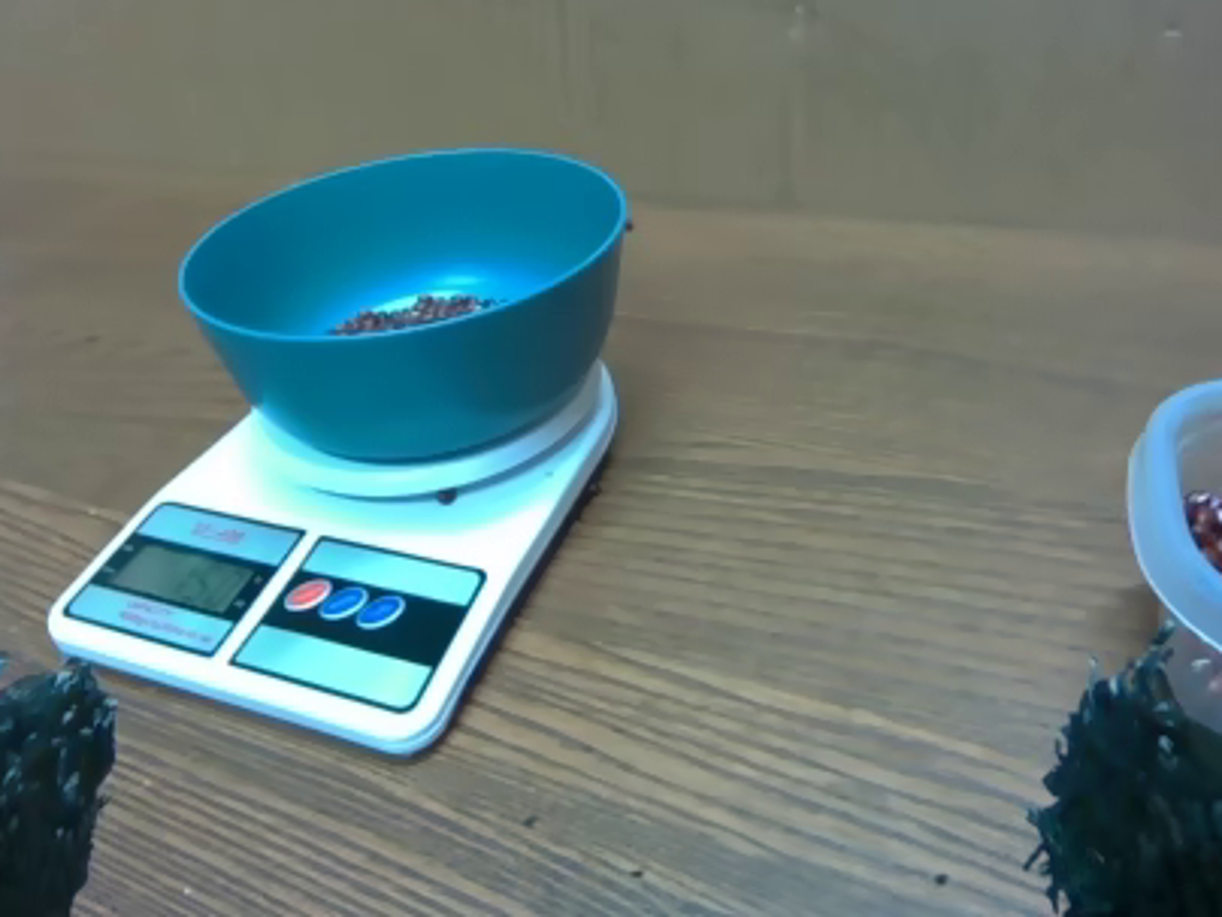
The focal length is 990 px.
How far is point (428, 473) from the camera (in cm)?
35.3
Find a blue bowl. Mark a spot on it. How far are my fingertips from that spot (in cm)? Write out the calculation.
Where the fingertips would meet: at (591, 728), depth ≈ 9.5 cm
Blue bowl: at (485, 222), depth ≈ 44.9 cm
Forward = object depth - fingertip depth = 44.9 - 9.5 = 35.4 cm
Right of the fingertips ≈ -4.9 cm
Down from the fingertips ≈ -10.1 cm
Distance = √(forward² + right² + down²) = √(35.4² + (-4.9)² + (-10.1)²) = 37.1 cm
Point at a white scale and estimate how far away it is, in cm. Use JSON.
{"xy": [310, 579], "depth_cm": 33.6}
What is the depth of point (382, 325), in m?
0.435
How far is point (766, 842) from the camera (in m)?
0.261
